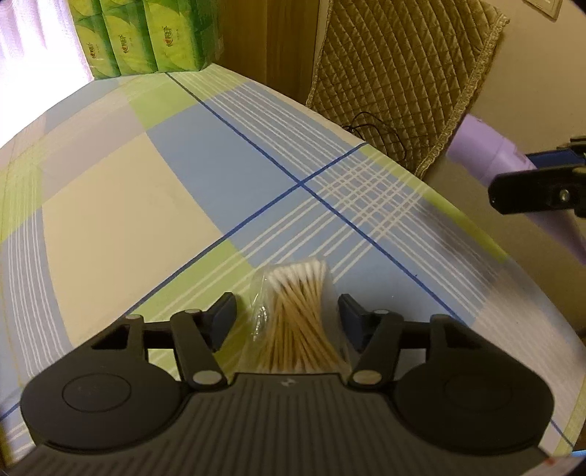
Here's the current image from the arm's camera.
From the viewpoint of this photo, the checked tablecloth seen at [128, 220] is 20 cm away.
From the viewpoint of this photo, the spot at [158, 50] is 31 cm away.
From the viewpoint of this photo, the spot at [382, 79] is 57 cm away.
